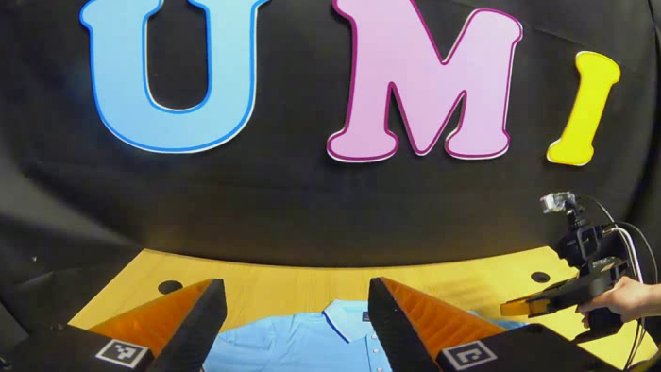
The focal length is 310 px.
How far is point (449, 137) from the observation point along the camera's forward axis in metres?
0.481

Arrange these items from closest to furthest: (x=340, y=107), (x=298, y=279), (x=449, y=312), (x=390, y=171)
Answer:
(x=449, y=312) → (x=340, y=107) → (x=390, y=171) → (x=298, y=279)

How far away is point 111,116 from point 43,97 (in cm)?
20.1

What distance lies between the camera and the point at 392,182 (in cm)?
52.7

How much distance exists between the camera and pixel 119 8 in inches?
11.78

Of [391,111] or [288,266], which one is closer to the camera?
[391,111]

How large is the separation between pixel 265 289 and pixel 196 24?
566 millimetres

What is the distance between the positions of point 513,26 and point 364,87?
30.7cm

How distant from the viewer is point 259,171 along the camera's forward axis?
49.2 centimetres

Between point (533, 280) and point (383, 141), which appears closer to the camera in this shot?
point (383, 141)

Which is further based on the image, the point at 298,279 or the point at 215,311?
the point at 298,279

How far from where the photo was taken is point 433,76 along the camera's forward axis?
42.0 centimetres

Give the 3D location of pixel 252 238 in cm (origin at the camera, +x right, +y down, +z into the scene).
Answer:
(-15.6, 12.5, 59.6)

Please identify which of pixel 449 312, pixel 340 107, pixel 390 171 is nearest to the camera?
pixel 449 312

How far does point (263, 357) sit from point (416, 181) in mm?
428

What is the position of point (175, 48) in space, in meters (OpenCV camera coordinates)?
(-0.225, -0.224, 0.355)

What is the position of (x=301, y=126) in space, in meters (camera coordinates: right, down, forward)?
(-0.043, -0.102, 0.451)

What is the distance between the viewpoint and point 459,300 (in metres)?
0.554

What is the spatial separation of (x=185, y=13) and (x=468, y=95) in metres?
0.468

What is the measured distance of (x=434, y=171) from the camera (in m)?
0.520

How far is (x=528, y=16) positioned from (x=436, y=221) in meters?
0.491

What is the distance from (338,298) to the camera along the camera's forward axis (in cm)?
57.3

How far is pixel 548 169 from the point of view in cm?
55.0
